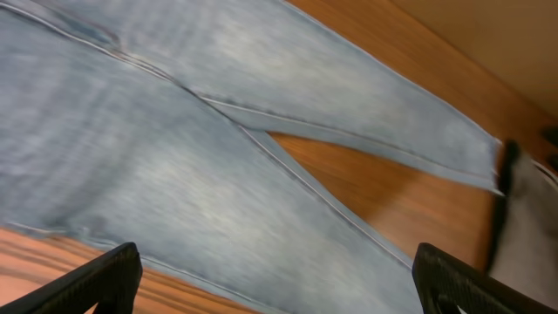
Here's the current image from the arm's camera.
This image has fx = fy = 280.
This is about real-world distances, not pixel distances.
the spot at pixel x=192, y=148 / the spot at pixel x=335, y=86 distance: 10 inches
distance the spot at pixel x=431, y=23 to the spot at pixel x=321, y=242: 20 inches
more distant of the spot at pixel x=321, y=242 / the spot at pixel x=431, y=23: the spot at pixel x=431, y=23
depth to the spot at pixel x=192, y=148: 14 inches
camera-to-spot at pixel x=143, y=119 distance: 14 inches
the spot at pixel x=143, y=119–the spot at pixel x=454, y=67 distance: 24 inches
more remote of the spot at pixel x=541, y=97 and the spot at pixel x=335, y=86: the spot at pixel x=541, y=97
